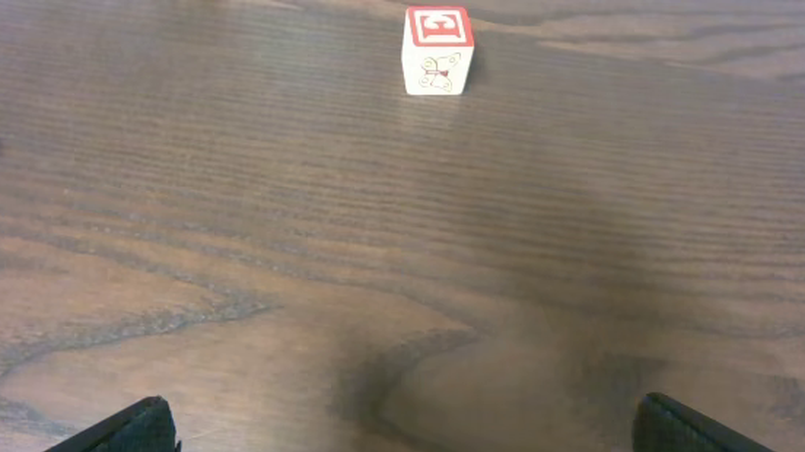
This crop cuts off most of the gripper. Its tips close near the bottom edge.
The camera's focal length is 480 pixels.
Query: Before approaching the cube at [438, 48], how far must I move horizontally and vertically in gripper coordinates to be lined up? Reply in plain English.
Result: Shift 0.018 meters to the right and 0.070 meters up.
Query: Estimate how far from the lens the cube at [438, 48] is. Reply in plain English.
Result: Estimated at 0.223 meters.
